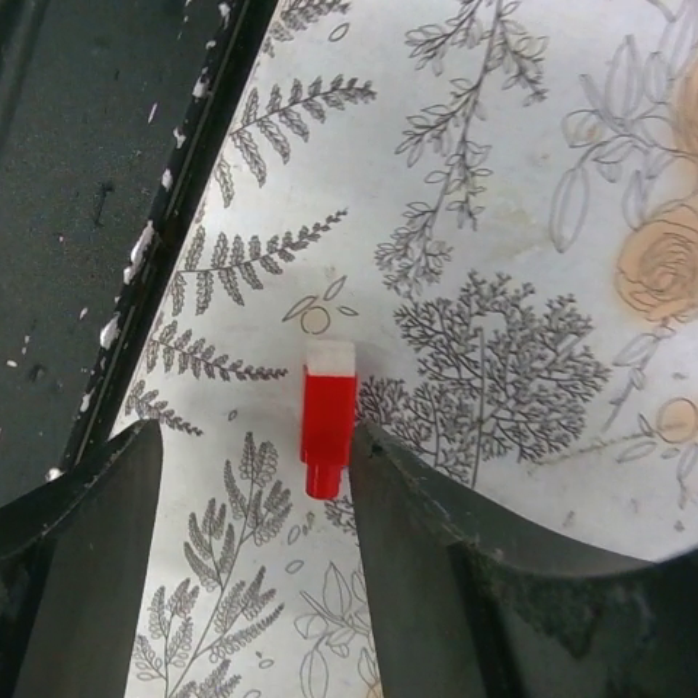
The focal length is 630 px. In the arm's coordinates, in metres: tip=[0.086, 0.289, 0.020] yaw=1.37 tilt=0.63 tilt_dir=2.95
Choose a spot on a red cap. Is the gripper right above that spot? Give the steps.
Red cap: pixel (329, 386)
Spot straight below the gripper: (254, 407)
Offset right in the picture ≈ 0.019 m
Offset up in the picture ≈ 0.009 m
Picture right, in the arm's axes = (cos(yaw), sin(yaw)) = (cos(1.37), sin(1.37)) = (0.199, 0.980)
Picture up, in the arm's axes = (-sin(yaw), cos(yaw)) = (-0.980, 0.199)
Move = offset right * picture right + offset up * picture up = 0.019 * (0.199, 0.980) + 0.009 * (-0.980, 0.199) = (-0.005, 0.020) m
Target = tip + move = (0.086, 0.289) + (-0.005, 0.020) = (0.081, 0.309) m
Length of the move = sqrt((-0.005)^2 + 0.020^2) = 0.021 m
Lined up (within 0.02 m)? 0.021 >= 0.02, so no
